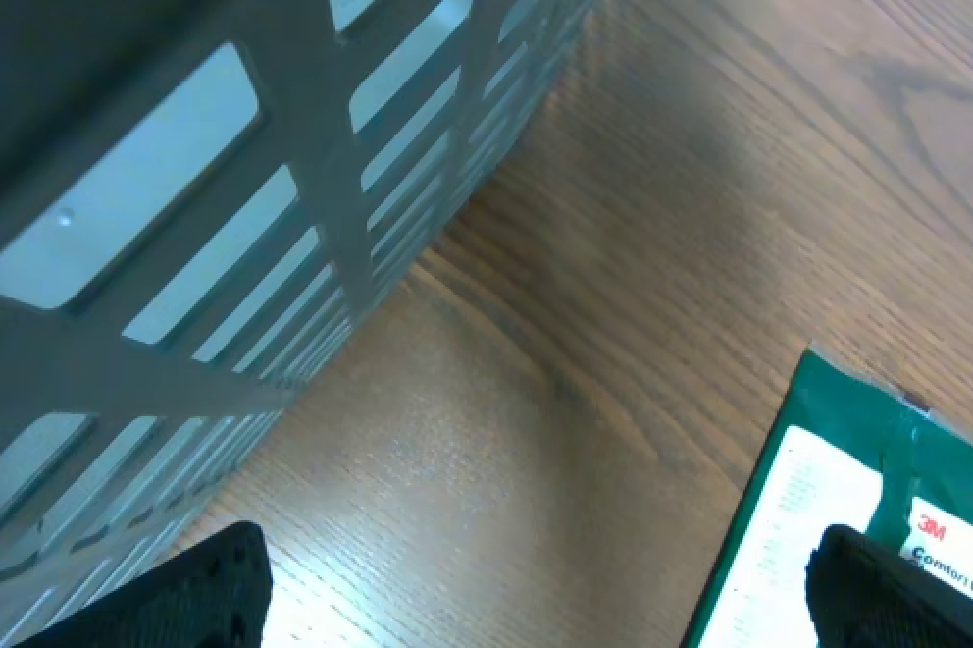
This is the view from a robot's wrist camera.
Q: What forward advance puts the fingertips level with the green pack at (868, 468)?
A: Still 17.4 cm.
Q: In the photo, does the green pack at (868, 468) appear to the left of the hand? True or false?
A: false
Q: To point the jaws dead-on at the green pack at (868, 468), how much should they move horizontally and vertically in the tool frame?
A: Shift 16.1 cm to the right and 11.9 cm down.
